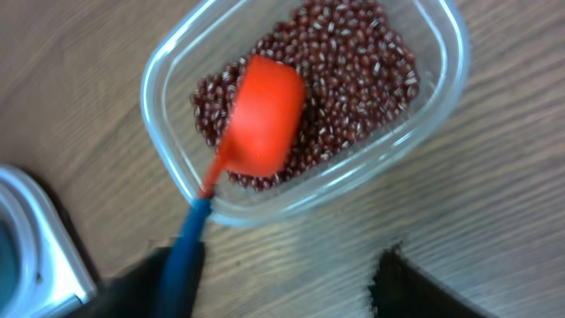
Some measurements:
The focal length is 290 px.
In gripper-forward terms, how far away is the orange scoop @ (261, 128) from the tips in centimetres?
Answer: about 6.5 cm
Estimate the vertical offset, in the gripper frame, from the end-effector axis to the orange scoop @ (261, 128). [centimetres]
Answer: 2.5 cm up
How far should the hand move laterally to line up with the orange scoop @ (261, 128) in centimetres?
Answer: 0.9 cm to the left
